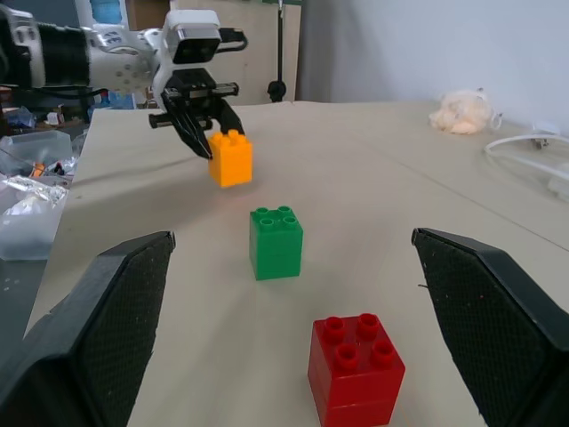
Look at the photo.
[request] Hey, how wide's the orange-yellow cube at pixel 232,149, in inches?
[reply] Looks like 1.5 in.
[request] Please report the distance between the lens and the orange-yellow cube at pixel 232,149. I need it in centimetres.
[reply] It's 32.4 cm away.
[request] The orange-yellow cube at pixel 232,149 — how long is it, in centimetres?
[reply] It's 5.3 cm long.
